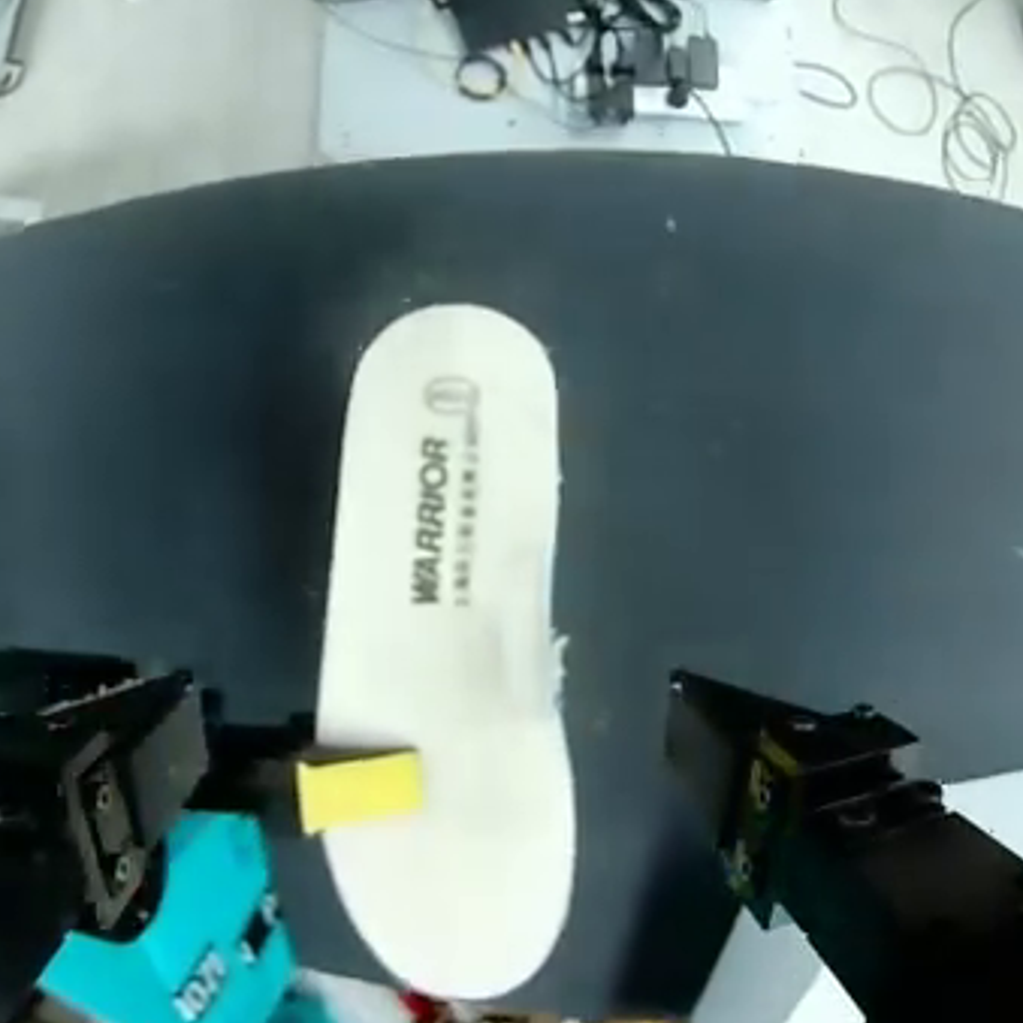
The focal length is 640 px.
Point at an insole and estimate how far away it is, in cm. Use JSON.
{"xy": [442, 656], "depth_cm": 18.9}
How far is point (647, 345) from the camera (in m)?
0.306
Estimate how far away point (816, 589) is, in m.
0.304
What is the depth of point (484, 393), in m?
0.197
